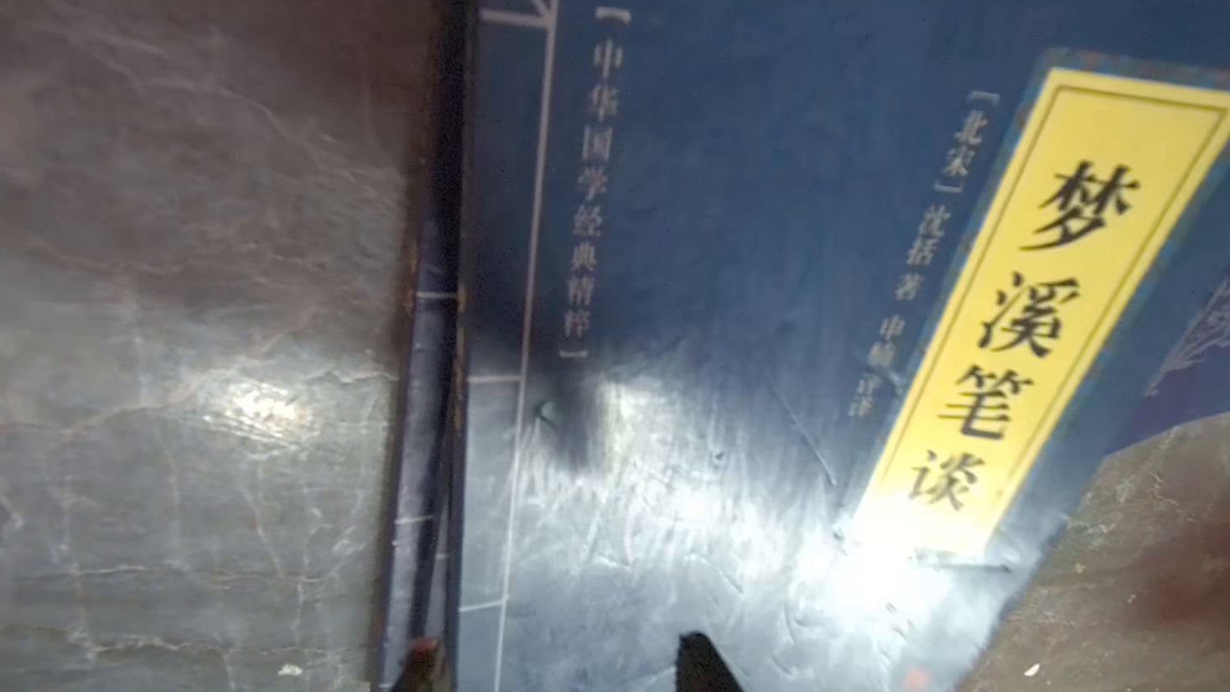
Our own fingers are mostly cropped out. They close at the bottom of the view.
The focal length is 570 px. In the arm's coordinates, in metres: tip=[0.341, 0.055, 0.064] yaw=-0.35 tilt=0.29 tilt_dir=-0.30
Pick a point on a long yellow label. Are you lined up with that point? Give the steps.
Long yellow label: pixel (1038, 307)
Spot straight below the gripper: (535, 570)
Offset right in the picture ≈ 0.093 m
Offset up in the picture ≈ 0.047 m
Picture right, in the arm's axes = (cos(yaw), sin(yaw)) = (cos(-0.35), sin(-0.35)) = (0.939, -0.343)
Picture up, in the arm's axes = (-sin(yaw), cos(yaw)) = (0.343, 0.939)
Move = offset right × picture right + offset up × picture up = 0.093 × (0.939, -0.343) + 0.047 × (0.343, 0.939) = (0.103, 0.012) m
Goal = tip + move = (0.341, 0.055) + (0.103, 0.012) = (0.444, 0.067) m
Length of the move = √(0.103² + 0.012²) = 0.104 m
Lined up (within 0.02 m)? 0.104 ≥ 0.02, so no
